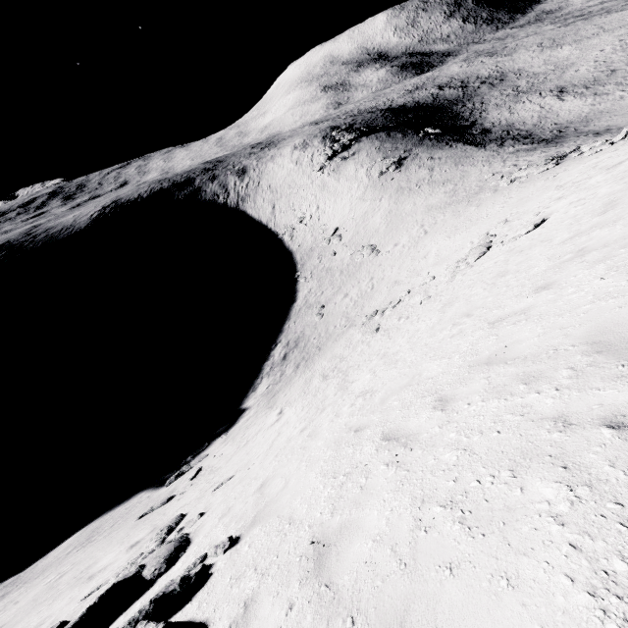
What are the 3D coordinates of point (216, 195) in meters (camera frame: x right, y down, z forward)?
(-20.23, -24.50, 65.06)

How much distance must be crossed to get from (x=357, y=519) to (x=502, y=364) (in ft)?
10.9

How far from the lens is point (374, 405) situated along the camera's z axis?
27.6 ft

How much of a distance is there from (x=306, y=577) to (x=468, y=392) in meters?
3.50

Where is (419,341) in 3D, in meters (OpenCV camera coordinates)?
(3.94, 1.05, 11.74)

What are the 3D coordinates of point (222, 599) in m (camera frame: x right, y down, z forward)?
(-1.28, 3.99, 4.39)

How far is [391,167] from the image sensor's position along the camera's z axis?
159 feet

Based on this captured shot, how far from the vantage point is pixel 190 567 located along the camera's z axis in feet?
19.8

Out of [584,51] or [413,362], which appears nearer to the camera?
[413,362]

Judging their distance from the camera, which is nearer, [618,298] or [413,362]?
[618,298]

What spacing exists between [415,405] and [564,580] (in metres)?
4.40

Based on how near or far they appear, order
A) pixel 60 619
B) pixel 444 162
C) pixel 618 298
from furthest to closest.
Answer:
pixel 444 162 > pixel 60 619 > pixel 618 298

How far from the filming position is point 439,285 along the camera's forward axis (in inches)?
768

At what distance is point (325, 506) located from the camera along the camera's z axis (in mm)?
5004

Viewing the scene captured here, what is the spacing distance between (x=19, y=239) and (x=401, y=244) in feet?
248

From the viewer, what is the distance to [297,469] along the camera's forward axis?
7.98 metres

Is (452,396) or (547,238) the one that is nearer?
(452,396)

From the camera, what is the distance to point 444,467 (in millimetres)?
3742

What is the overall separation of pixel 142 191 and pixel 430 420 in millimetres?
81694

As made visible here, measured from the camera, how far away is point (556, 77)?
5691 cm

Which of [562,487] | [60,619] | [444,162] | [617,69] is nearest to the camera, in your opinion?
[562,487]

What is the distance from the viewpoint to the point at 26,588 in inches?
487

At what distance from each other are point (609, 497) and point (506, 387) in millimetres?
2373
